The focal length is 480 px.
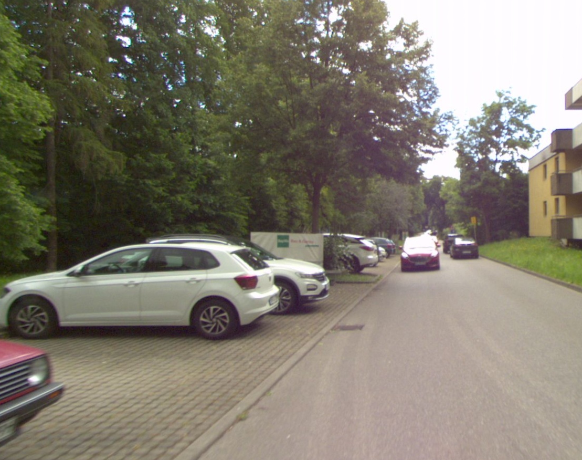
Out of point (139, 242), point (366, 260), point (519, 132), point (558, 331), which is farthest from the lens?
point (519, 132)

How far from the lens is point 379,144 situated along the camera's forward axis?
16.2 metres

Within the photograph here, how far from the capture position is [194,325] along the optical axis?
7589 mm

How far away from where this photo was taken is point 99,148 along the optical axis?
77.6ft

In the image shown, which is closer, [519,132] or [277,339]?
[277,339]

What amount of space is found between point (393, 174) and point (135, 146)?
50.7 feet

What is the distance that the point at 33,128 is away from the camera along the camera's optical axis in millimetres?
19072

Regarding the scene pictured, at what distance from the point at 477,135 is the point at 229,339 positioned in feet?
127

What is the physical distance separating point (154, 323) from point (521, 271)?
14.9m

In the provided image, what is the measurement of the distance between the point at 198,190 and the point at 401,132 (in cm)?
1455

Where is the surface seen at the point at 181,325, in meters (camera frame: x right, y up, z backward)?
(-1.45, -1.40, -7.65)

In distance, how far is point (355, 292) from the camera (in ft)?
48.0

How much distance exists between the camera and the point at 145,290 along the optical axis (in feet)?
25.6

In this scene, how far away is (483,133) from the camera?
43.9 m

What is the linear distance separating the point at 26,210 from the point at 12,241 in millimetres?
4084

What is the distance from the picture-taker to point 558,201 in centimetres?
2893

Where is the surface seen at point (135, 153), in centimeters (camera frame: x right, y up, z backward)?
(-704, 373, -2670)

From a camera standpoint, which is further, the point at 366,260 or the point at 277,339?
the point at 366,260

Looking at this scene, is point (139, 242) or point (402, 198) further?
point (402, 198)

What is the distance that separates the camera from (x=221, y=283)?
769 cm

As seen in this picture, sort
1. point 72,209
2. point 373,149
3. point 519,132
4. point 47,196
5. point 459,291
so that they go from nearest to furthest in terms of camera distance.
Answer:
1. point 459,291
2. point 373,149
3. point 47,196
4. point 72,209
5. point 519,132

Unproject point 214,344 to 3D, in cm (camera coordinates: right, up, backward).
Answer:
(-99, -169, -756)

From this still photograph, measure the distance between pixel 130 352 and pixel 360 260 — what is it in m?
12.7
